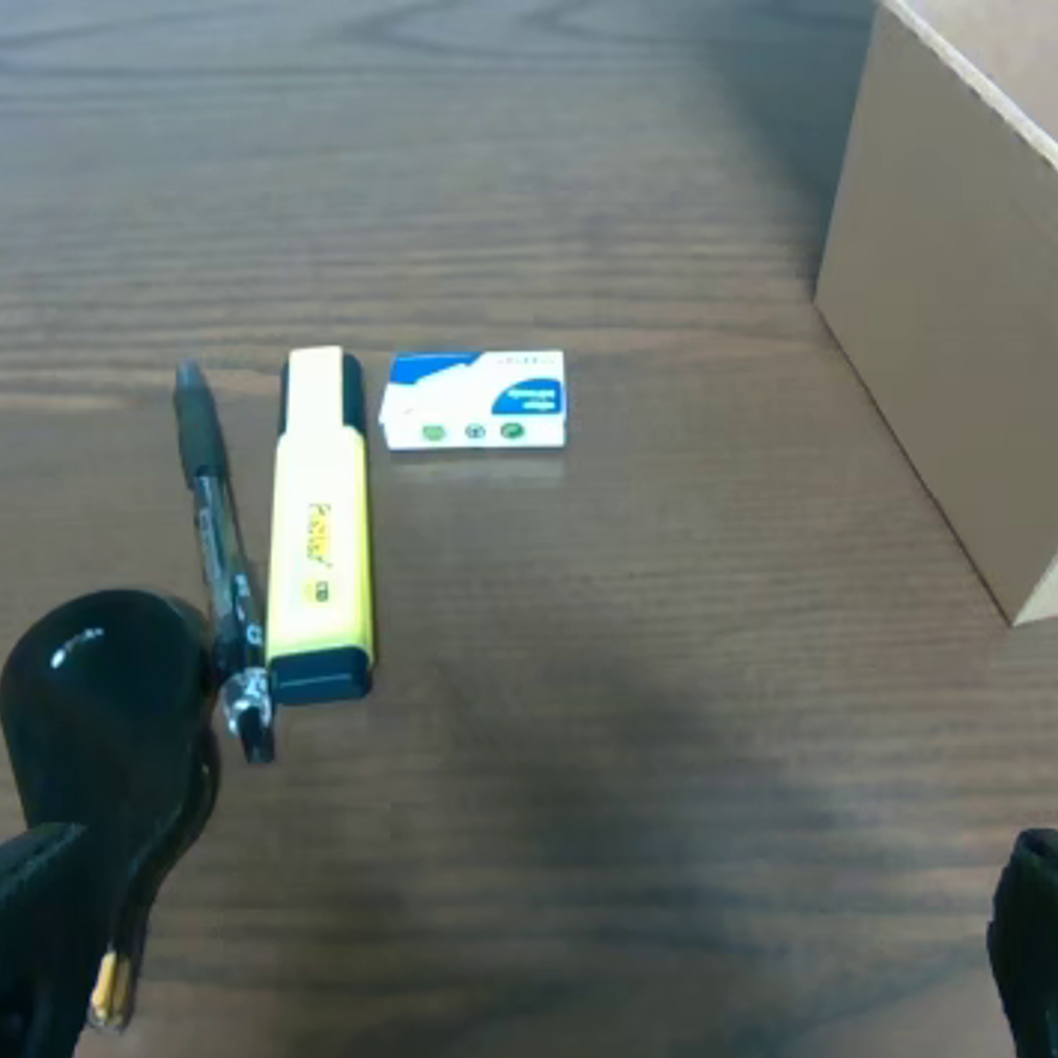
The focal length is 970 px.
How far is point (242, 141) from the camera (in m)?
0.399
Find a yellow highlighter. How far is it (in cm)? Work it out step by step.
Position in the image: (317, 540)
Edge pixels: (273, 527), (369, 523)
Size in the image = √((369 − 273)² + (527 − 523)²) = 96 px
Actual size ≈ 2.5 cm
Distance from the camera = focal length × actual size ÷ size in the image = 970 × 2.5 ÷ 96 = 25.3 cm
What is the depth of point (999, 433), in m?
0.229
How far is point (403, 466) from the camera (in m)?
0.284
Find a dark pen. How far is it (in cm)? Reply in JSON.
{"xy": [239, 657], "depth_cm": 23.2}
